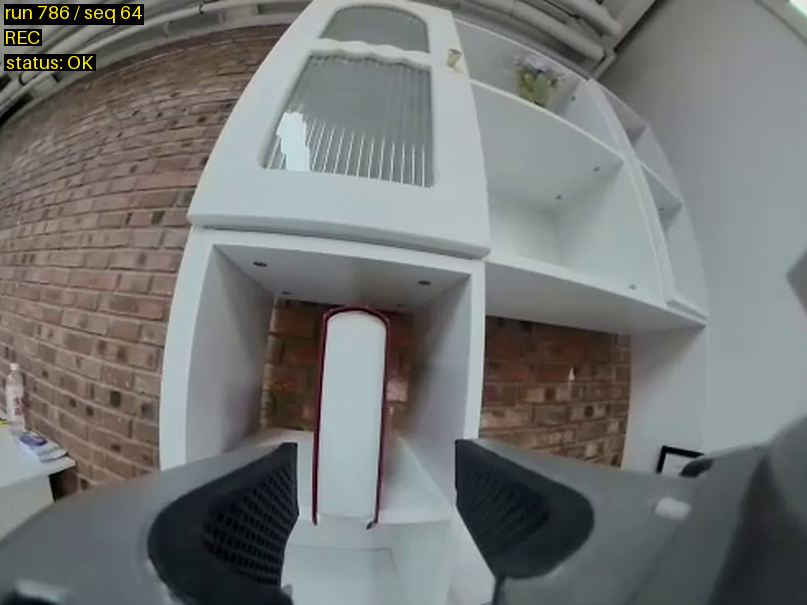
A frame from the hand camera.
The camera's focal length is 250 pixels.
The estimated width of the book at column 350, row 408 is 5 cm.
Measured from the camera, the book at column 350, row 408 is 18 cm away.
